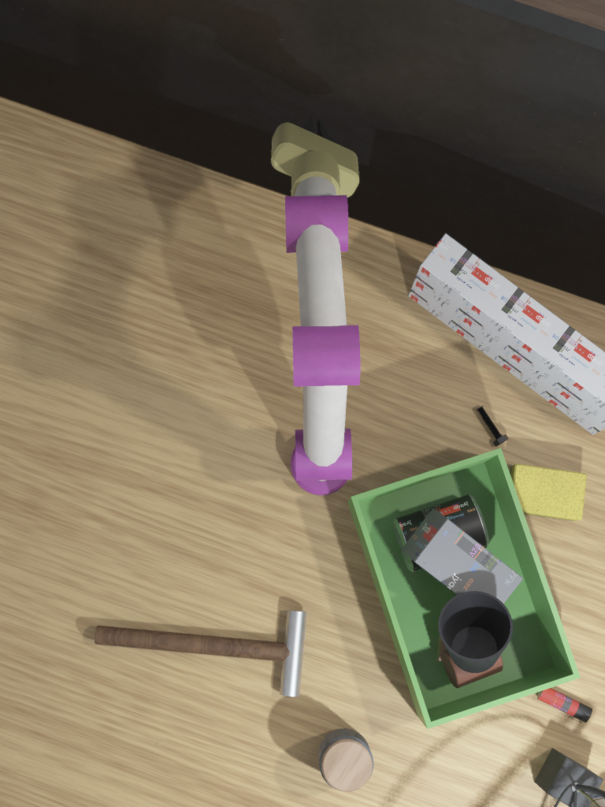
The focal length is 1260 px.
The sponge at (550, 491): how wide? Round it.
My estimate is 0.1 m.
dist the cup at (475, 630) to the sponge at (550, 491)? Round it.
0.2 m or so.
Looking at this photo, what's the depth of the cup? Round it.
It's roughly 1.6 m from the lens.
